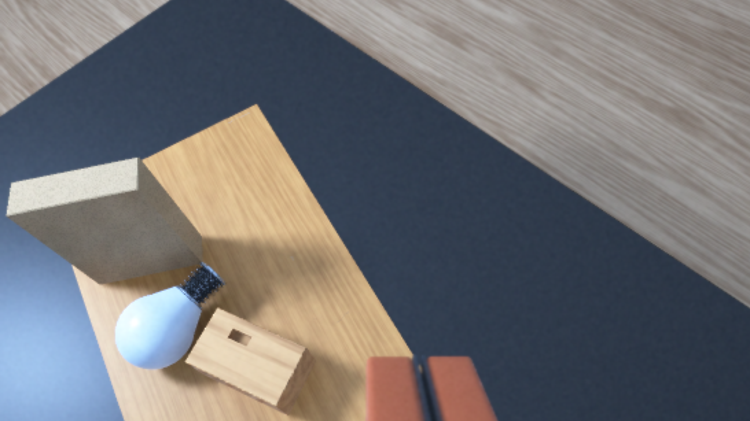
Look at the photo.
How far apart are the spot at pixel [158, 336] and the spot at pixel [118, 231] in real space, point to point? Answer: About 7.9 cm
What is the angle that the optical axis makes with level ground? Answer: About 61°
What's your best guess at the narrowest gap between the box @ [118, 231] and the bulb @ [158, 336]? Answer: About 1.6 cm
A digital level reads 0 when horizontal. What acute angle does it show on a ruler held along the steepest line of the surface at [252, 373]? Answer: About 0°
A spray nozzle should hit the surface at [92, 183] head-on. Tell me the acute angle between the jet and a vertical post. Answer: About 0°
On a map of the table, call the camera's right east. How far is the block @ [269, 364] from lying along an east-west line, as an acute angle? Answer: About 25°
